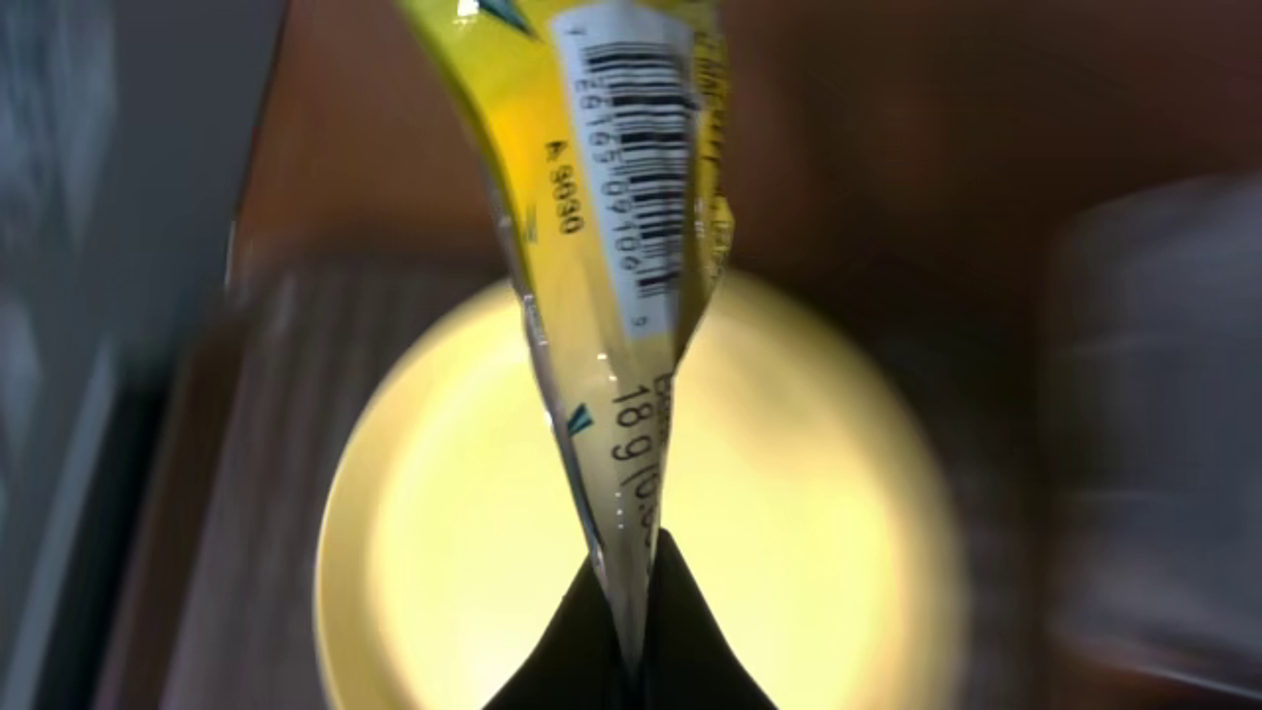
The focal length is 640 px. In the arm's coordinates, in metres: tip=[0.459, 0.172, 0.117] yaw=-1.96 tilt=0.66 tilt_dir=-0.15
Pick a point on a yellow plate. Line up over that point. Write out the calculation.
Yellow plate: at (803, 509)
Where the gripper would land: (689, 534)
Gap right in the picture: about 0.036 m
Gap up in the picture: about 0.008 m
Picture right, in the arm's axes = (cos(yaw), sin(yaw)) = (cos(-1.96), sin(-1.96)) = (-0.379, -0.925)
Picture up, in the arm's axes = (-sin(yaw), cos(yaw)) = (0.925, -0.379)
Move = gap right * picture right + gap up * picture up = 0.036 * (-0.379, -0.925) + 0.008 * (0.925, -0.379) = (-0.006, -0.036) m
Goal = tip + move = (0.459, 0.172) + (-0.006, -0.036) = (0.453, 0.136) m
Length of the move = sqrt((-0.006)^2 + (-0.036)^2) = 0.036 m
Already lined up (within 0.02 m)? 0.036 >= 0.02, so no
